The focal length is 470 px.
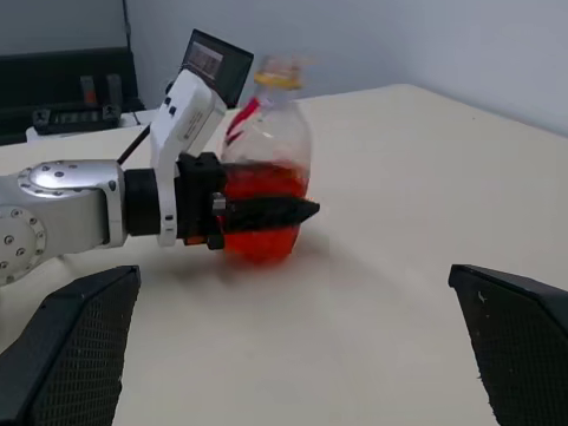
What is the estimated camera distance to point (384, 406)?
0.858 feet

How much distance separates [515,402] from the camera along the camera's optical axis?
0.08 m

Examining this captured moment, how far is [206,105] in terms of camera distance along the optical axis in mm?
291

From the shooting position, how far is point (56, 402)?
0.06m

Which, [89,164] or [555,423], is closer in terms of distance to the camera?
[555,423]

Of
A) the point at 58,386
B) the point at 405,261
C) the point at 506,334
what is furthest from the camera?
the point at 405,261

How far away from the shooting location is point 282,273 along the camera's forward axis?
0.36 meters

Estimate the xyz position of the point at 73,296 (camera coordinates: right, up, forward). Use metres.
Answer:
(-0.035, -0.014, 0.074)

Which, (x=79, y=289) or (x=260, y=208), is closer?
(x=79, y=289)

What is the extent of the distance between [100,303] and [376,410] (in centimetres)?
22.1

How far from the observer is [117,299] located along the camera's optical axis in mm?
86

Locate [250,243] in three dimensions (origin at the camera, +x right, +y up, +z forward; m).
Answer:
(-0.026, -0.024, 0.361)

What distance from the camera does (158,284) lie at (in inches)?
13.66

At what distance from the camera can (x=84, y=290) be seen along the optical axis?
76 mm

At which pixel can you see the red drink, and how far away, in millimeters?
(256, 238), 359 millimeters

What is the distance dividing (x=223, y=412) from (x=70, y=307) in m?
0.21

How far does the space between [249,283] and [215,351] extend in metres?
0.07
